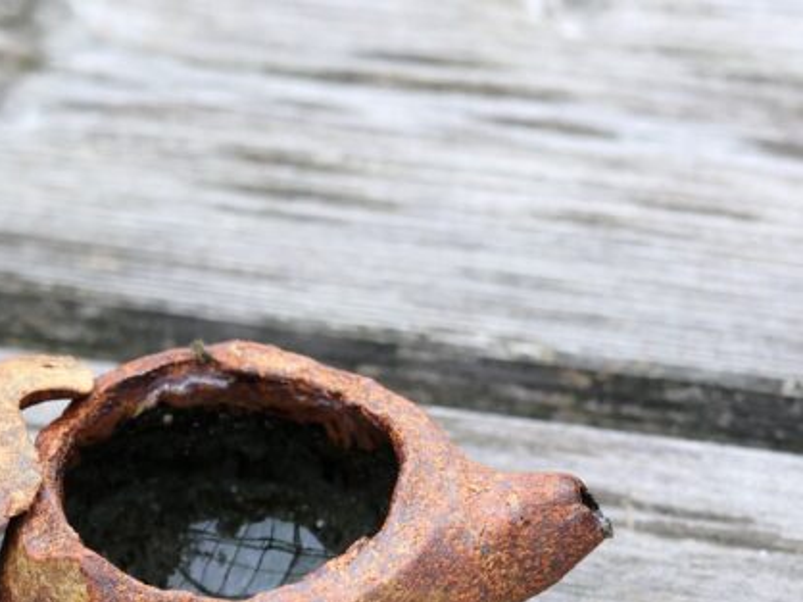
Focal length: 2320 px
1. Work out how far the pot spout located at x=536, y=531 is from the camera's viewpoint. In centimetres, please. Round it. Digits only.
42
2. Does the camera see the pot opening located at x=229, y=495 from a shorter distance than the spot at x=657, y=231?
yep
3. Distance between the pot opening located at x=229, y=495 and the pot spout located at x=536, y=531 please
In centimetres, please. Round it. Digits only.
7
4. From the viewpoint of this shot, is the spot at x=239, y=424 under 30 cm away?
nope
